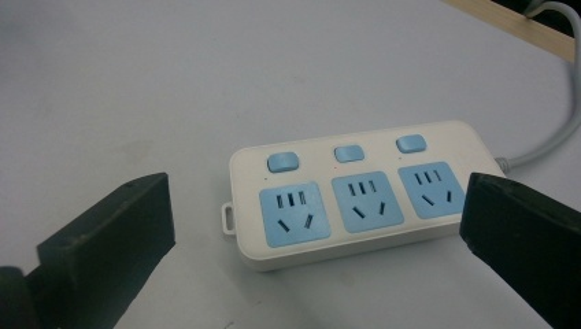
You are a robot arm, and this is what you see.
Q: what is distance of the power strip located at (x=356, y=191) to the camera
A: Roughly 0.17 m.
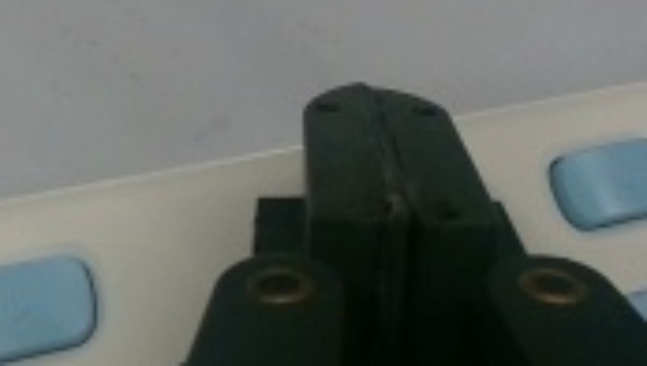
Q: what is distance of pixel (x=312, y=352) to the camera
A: Roughly 0.06 m.
